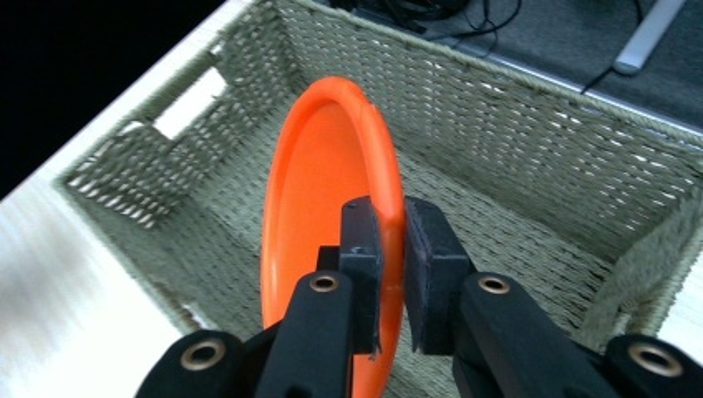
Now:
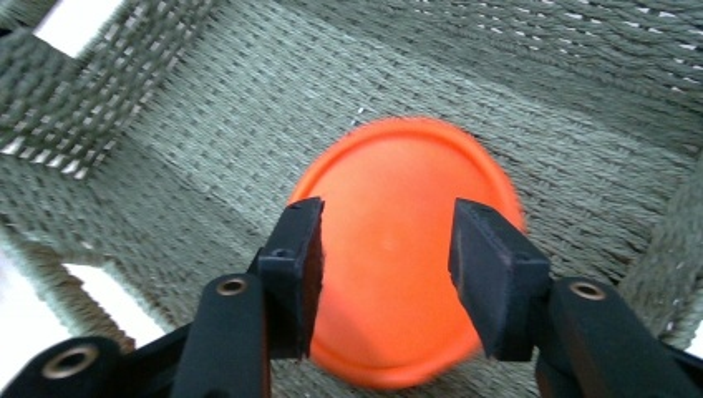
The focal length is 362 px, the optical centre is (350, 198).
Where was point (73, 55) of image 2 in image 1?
[171, 138]
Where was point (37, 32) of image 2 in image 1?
[155, 124]
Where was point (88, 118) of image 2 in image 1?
[167, 183]
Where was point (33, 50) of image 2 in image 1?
[149, 136]
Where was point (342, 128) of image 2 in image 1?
hidden
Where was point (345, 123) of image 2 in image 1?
hidden
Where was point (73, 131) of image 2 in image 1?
[155, 192]
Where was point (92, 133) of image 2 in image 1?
[166, 194]
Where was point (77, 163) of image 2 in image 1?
[149, 216]
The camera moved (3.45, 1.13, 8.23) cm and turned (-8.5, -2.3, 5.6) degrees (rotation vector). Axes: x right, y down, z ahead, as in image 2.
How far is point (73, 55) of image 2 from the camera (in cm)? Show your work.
Match in image 1: (171, 138)
Lens distortion: small
Without the rotation = (171, 138) rotated by (8.5, 2.3, -5.6) degrees = (176, 100)
Disparity in x = 176 - 73 = 103 px
Pixels from centre = 176 - 350 = -174 px
Depth = (focal length * move right - pixels from centre * move ahead) / disparity = (362 * 3.45 - (-174) * 8.23) / 103 = (1248.9 - (-1432.02)) / 103 = 2680.92 / 103 = 26.0 cm
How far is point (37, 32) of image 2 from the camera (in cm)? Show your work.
Match in image 1: (155, 124)
Lens distortion: small
Without the rotation = (155, 124) rotated by (8.5, 2.3, -5.6) degrees = (157, 88)
Disparity in x = 157 - 37 = 120 px
Pixels from centre = 157 - 350 = -193 px
Depth = (focal length * move right - pixels from centre * move ahead) / disparity = (362 * 3.45 - (-193) * 8.23) / 120 = (1248.9 - (-1588.39)) / 120 = 2837.29 / 120 = 23.6 cm
